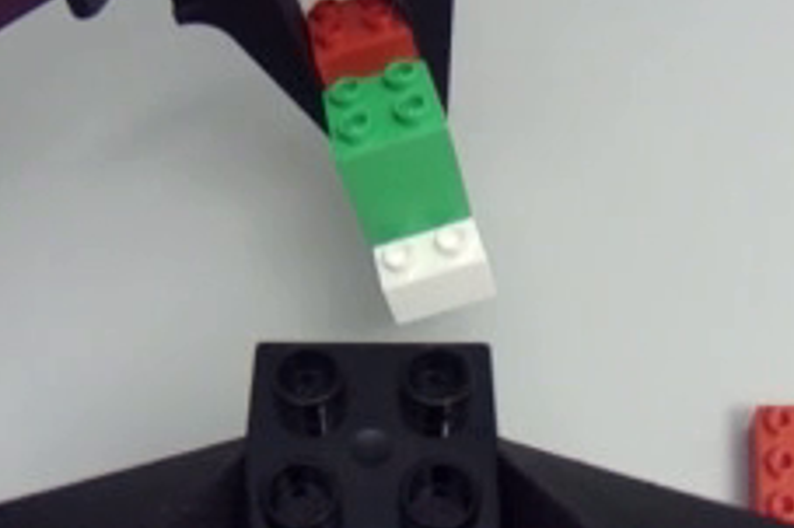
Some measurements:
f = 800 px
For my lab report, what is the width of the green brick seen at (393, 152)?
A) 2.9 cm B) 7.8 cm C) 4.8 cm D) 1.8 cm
A
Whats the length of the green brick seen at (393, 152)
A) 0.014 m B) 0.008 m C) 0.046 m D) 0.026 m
C
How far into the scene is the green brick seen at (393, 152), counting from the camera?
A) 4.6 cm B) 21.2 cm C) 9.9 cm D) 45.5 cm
B
